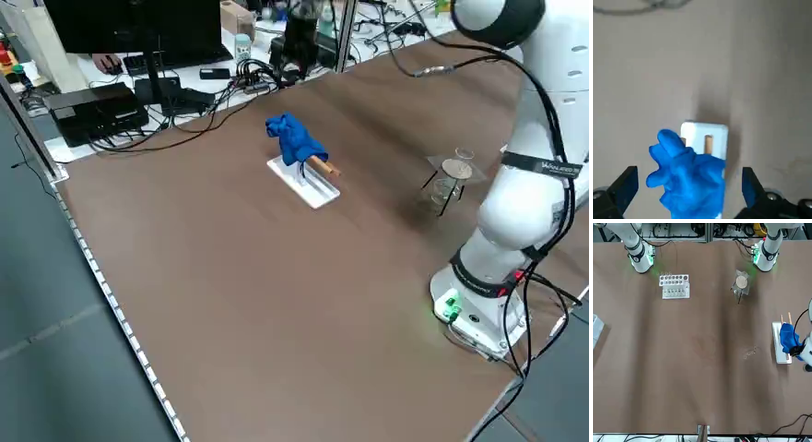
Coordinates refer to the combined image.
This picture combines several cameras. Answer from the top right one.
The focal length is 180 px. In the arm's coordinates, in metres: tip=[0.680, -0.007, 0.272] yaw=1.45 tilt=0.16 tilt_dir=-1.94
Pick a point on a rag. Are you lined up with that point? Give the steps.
Rag: at (688, 175)
Spot straight below the gripper: (716, 124)
Offset right in the image ≈ -0.025 m
Offset up in the image ≈ -0.047 m
Image right, in the arm's axes = (cos(yaw), sin(yaw)) = (cos(1.45), sin(1.45)) = (0.121, 0.993)
Image up, in the arm's axes = (-sin(yaw), cos(yaw)) = (-0.993, 0.121)
Move = offset right × image right + offset up × image up = -0.025 × (0.121, 0.993) + (-0.047) × (-0.993, 0.121) = (0.044, -0.031) m
Target = tip + move = (0.680, -0.007) + (0.044, -0.031) = (0.724, -0.038) m
Distance to move = √(0.044² + (-0.031)²) = 0.054 m
Lined up (within 0.02 m)? 0.054 ≥ 0.02, so no
